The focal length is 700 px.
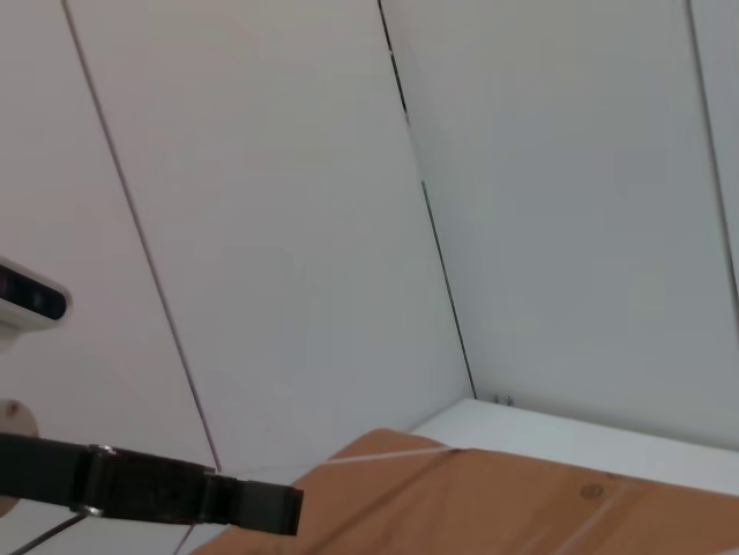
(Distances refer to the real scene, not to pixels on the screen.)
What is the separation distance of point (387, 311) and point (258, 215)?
0.25m

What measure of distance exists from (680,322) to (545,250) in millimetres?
191

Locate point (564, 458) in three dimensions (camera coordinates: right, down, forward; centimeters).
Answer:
(23.0, 22.1, 86.6)

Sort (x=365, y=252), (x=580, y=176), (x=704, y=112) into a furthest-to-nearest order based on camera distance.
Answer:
1. (x=365, y=252)
2. (x=580, y=176)
3. (x=704, y=112)

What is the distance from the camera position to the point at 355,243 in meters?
0.98

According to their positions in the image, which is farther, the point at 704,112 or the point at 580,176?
the point at 580,176

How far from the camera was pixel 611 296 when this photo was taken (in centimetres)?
86.1

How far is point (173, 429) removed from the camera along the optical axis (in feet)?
2.68

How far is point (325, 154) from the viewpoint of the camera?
0.94 metres

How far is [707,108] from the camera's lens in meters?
0.69

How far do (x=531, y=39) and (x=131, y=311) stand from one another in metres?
0.56

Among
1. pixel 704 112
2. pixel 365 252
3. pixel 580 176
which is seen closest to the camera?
pixel 704 112

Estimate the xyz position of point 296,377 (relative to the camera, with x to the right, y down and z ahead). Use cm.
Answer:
(-10.7, 13.0, 92.3)

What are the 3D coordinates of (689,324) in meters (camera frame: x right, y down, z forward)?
(0.350, 0.051, 0.791)

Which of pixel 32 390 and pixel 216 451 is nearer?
pixel 32 390

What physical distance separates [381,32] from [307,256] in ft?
1.13

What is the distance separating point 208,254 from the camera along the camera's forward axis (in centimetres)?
84.0

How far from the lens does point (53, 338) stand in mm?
735

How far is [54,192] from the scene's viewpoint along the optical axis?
0.73 meters

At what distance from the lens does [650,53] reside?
2.373ft

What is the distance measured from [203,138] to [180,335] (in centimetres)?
23.5

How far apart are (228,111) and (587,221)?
455mm

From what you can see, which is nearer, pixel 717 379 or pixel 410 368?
pixel 717 379
